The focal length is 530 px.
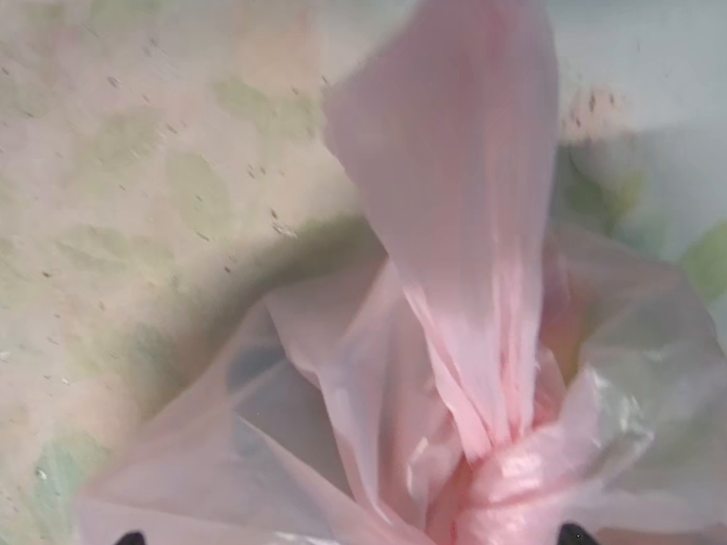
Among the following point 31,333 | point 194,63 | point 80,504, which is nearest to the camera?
point 80,504

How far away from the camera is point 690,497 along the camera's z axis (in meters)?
0.177

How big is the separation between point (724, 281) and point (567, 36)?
14.2 cm

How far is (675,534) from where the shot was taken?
7.04 inches

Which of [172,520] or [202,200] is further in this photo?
[202,200]

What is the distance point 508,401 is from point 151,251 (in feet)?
0.578

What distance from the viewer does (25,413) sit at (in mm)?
266

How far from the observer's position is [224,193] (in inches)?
9.80

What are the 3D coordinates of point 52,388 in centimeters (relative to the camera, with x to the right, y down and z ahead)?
(-15.6, 5.4, 26.5)

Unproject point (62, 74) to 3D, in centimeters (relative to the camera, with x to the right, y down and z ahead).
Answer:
(-13.5, -8.3, 23.1)

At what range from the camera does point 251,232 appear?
0.833 feet

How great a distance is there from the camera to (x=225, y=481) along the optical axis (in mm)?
182

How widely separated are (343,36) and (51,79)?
0.433 feet

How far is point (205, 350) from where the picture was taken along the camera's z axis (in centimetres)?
26.6

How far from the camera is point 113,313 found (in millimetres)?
258

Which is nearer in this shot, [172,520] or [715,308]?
[172,520]

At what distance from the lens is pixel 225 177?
9.73 inches

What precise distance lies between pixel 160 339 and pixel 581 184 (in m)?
0.217

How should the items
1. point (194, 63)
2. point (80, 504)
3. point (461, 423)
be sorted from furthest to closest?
point (194, 63) → point (80, 504) → point (461, 423)

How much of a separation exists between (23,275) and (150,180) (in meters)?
0.076

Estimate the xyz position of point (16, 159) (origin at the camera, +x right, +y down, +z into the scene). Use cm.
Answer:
(-16.0, -4.9, 23.8)

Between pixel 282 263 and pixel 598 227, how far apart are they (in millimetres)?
155

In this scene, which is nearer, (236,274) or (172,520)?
(172,520)
